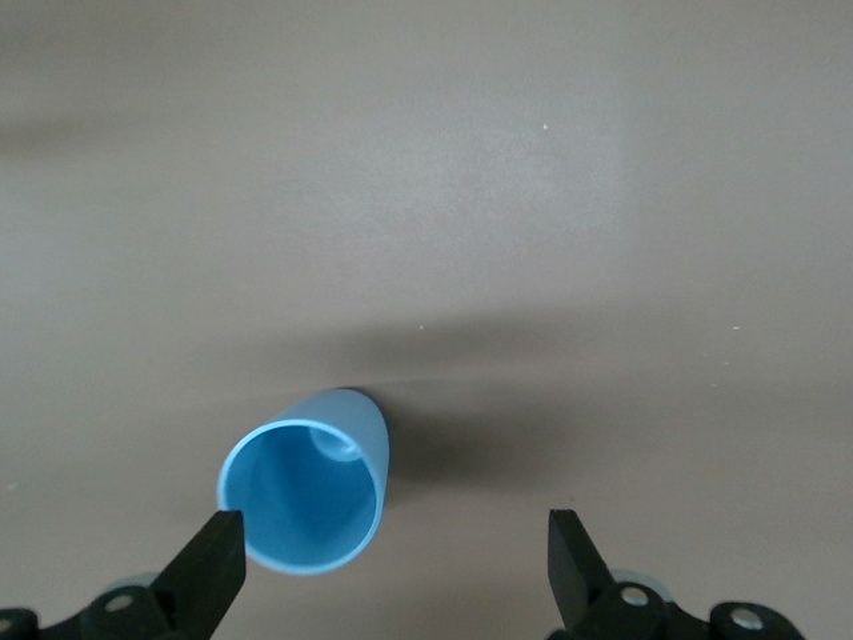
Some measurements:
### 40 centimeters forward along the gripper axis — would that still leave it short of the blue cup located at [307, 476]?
no

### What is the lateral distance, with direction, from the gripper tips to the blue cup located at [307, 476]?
left: 2.7 inches

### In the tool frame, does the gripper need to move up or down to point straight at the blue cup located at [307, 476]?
down

